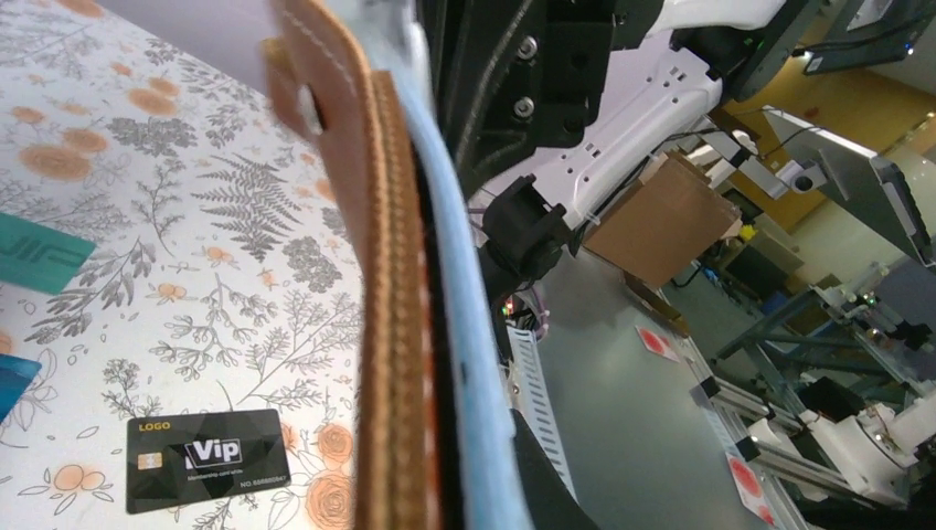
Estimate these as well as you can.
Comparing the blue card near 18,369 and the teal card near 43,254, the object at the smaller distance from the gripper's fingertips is the blue card.
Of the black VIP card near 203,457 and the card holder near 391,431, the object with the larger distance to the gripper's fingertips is the black VIP card.
